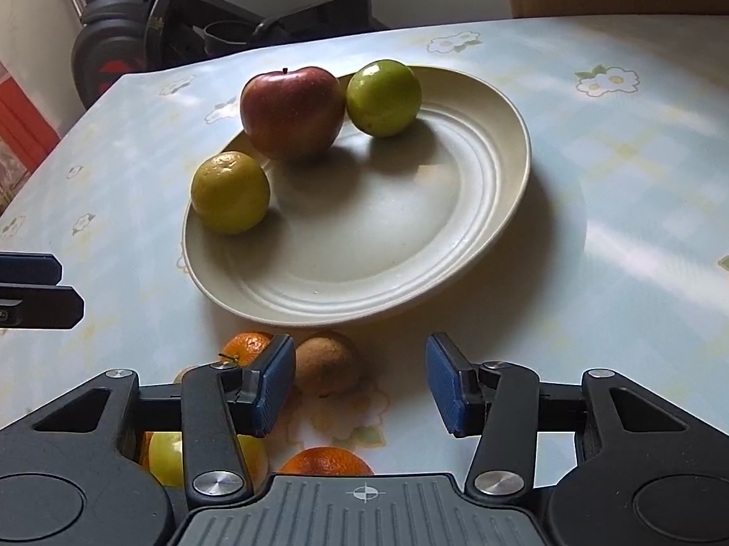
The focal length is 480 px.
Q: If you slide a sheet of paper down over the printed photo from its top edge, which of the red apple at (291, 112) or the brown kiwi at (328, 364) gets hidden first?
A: The red apple.
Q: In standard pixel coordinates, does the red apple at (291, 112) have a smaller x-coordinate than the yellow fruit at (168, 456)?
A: No.
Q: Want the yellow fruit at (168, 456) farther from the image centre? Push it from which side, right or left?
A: Right.
